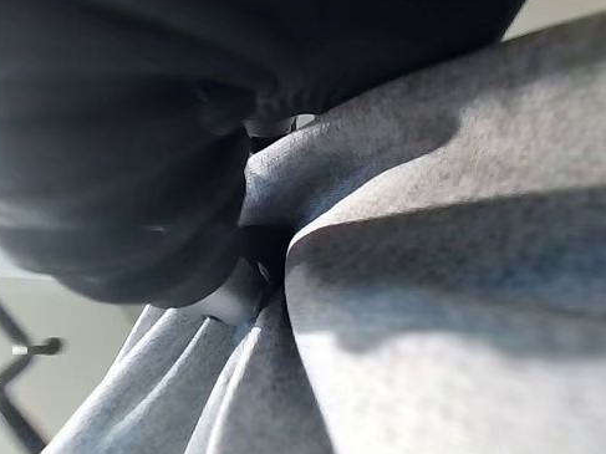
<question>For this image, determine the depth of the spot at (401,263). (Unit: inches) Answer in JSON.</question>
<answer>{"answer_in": 2.9}</answer>
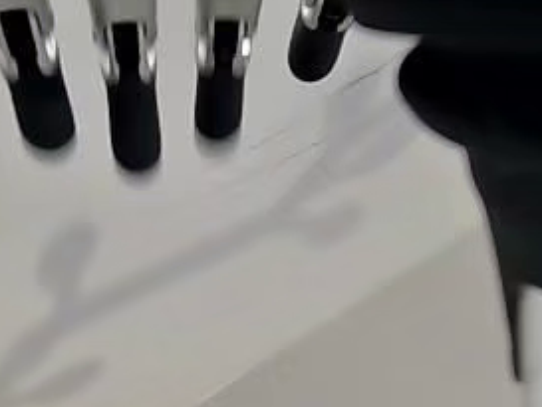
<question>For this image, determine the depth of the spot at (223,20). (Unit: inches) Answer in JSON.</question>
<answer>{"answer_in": 6.8}</answer>
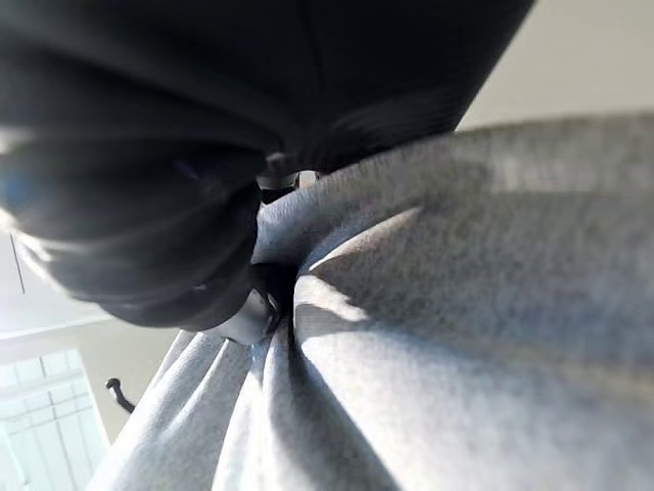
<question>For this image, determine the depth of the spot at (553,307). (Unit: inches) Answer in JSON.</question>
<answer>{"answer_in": 2.4}</answer>
